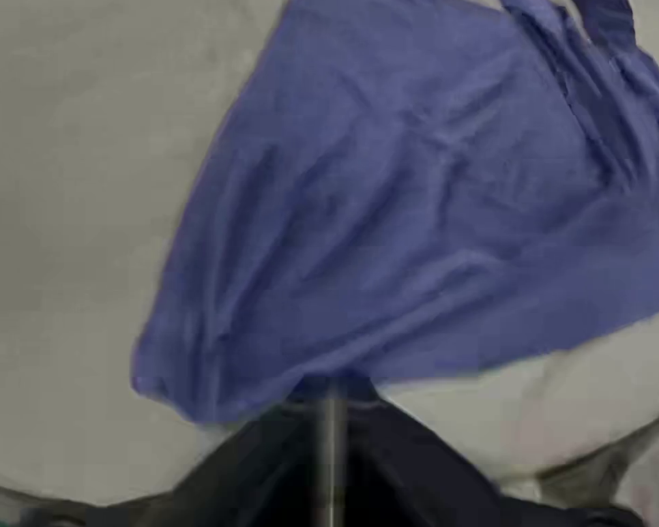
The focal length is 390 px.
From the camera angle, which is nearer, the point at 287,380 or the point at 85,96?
the point at 287,380

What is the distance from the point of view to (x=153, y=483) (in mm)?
176

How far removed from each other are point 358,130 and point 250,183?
8.6 centimetres

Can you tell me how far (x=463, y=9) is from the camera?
321 millimetres

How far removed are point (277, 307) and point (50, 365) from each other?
0.458ft

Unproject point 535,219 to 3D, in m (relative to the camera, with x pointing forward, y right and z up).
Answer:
(0.260, 0.152, 0.028)

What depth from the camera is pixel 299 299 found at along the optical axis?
21.9 centimetres

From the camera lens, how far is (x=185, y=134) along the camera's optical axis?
24.1cm

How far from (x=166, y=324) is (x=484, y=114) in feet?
0.912

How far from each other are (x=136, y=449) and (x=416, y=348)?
0.166m

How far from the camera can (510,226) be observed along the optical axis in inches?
10.04

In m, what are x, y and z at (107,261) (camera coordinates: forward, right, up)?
(0.207, -0.131, -0.002)

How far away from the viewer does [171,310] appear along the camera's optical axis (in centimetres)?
20.6

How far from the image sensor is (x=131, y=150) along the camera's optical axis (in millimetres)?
231

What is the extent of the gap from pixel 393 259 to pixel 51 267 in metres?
0.211

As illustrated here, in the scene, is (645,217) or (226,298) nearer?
(226,298)

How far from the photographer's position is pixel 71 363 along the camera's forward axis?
18.7 cm

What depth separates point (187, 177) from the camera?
23.1 cm

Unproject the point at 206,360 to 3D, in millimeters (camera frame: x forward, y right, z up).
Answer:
(201, -66, -54)

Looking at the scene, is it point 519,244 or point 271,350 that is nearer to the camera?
point 271,350

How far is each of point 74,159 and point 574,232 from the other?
0.366 meters
